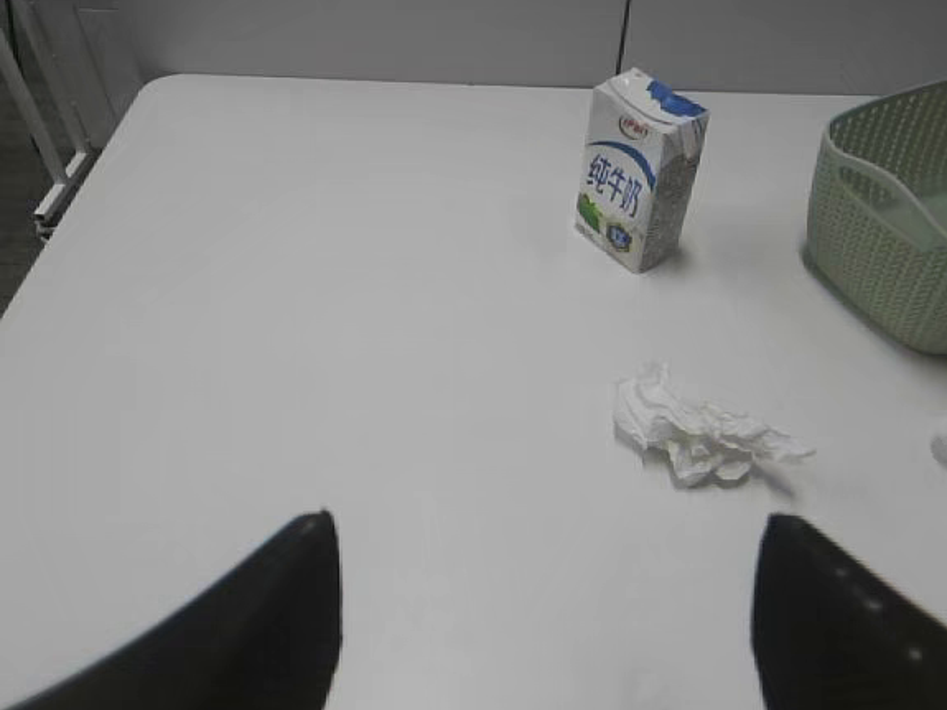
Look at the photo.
Q1. Relative to the gripper, is the paper @ <709, 440> on the left? (Y/N)
A1. N

Q2. Distance from the end of the fingers to the basket @ <891, 244>, please.
A2. 0.39 metres

Q3. Is the gripper going to be short of the paper @ <709, 440> even after moving 0.6 metres in the direction it points? (Y/N)
A3. N

